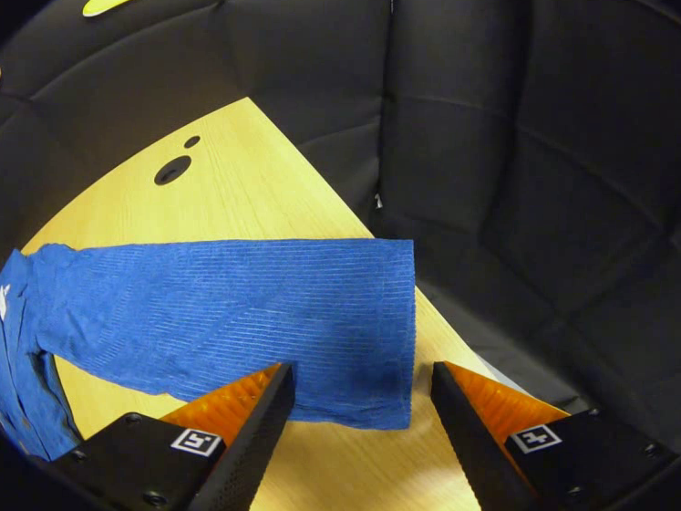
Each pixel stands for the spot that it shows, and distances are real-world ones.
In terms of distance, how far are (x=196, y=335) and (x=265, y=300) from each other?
57 mm

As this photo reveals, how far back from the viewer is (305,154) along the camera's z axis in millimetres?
563

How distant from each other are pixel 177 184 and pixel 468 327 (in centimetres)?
84.8

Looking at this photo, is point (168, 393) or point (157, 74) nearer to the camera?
point (168, 393)

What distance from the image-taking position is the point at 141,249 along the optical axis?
227mm

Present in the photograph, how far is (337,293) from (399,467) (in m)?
0.12

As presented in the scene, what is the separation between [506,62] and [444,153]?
252mm

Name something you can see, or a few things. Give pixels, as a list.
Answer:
- table [335, 497]

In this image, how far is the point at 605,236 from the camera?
1.103ft

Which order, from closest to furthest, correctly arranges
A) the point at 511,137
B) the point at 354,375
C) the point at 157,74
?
the point at 354,375 → the point at 157,74 → the point at 511,137

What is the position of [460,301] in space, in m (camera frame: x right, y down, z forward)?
(0.368, 0.163, 0.832)

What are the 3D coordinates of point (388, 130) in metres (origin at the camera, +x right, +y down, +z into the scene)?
(0.099, -0.297, 0.555)

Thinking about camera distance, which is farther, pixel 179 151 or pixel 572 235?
pixel 572 235

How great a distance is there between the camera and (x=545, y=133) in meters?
0.33

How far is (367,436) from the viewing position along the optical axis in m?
0.12

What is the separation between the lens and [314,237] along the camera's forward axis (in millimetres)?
202

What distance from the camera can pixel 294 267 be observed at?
184 mm

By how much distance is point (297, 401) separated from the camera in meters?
0.14
